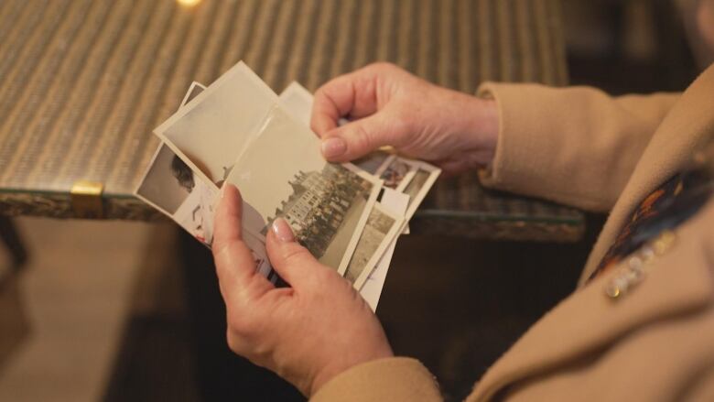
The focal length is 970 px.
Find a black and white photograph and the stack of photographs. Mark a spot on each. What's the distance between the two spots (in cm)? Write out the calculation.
Black and white photograph: at (304, 190), depth: about 72.9 cm
Stack of photographs: at (281, 178), depth: about 72.4 cm
Offset across the image: about 1.9 cm
Depth offset = 72.9 - 72.4 = 0.5 cm
Total distance = sqrt(offset across the image^2 + depth offset^2) = sqrt(1.9^2 + 0.5^2) = 2.0 cm
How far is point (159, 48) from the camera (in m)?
0.83
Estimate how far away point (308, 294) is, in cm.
66.5
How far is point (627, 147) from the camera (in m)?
0.77
